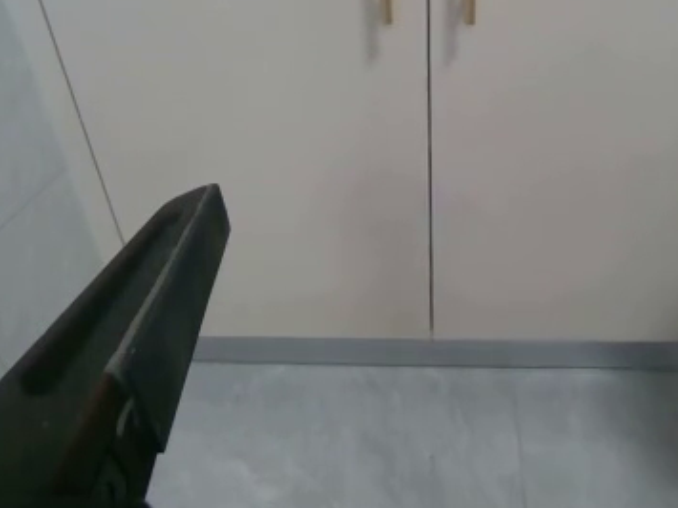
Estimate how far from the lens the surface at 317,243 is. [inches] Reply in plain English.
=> Close to 32.4 in.
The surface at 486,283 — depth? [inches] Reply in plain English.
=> It's about 32.9 in away.
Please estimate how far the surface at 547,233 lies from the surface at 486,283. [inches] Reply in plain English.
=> About 4.5 in.
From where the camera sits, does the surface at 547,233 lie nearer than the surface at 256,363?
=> Yes.
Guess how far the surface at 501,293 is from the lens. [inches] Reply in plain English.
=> The surface at 501,293 sits about 33.2 in away.
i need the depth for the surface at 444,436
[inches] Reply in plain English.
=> Roughly 36.3 in from the viewpoint.
